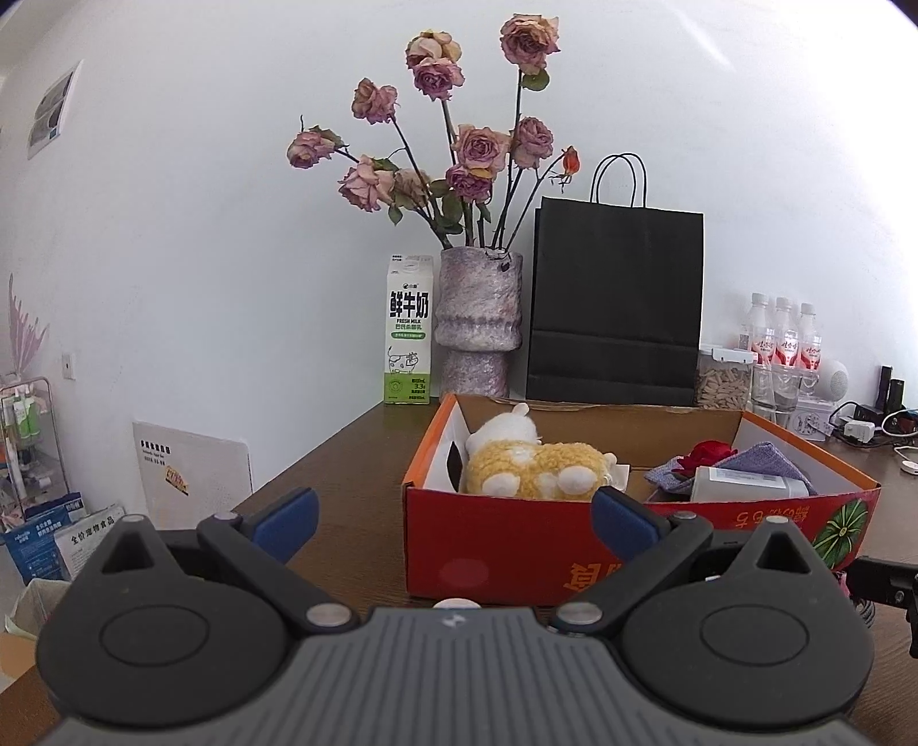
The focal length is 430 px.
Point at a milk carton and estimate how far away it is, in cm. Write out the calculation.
Pixel: (406, 374)
Opposite edges: (386, 328), (431, 330)
Size in pixels = √((431 - 386)² + (330 - 328)²) = 45 px
Physical size ≈ 6.8 cm
Depth = focal length · physical size / size in pixels = 430 · 6.8 / 45 = 65.0 cm
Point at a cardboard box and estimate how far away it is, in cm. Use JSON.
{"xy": [486, 550], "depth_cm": 20.4}
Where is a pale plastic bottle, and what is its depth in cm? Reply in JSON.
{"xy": [810, 340], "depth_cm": 57.5}
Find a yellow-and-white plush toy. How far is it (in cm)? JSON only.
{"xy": [508, 457], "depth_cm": 28.8}
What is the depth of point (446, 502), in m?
0.200
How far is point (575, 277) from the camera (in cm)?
57.8
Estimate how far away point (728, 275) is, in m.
0.623
